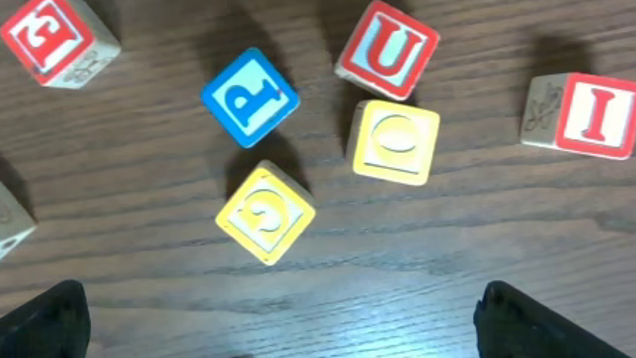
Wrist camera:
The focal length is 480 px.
(1) Which horizontal direction in the frame should the gripper slide to line up with the blue-lettered wooden cube at (249, 97)?
Options: right | left
Solution: left
(2) With respect to the yellow cube at (265, 214), what is the relative position of the blue-lettered wooden cube at (249, 97) along the camera's left/right, up/down and forward/back axes?
Options: left by 0.006 meters, then down by 0.047 meters, then back by 0.003 meters | left by 0.006 meters, then up by 0.047 meters, then back by 0.003 meters
Solution: left by 0.006 meters, then up by 0.047 meters, then back by 0.003 meters
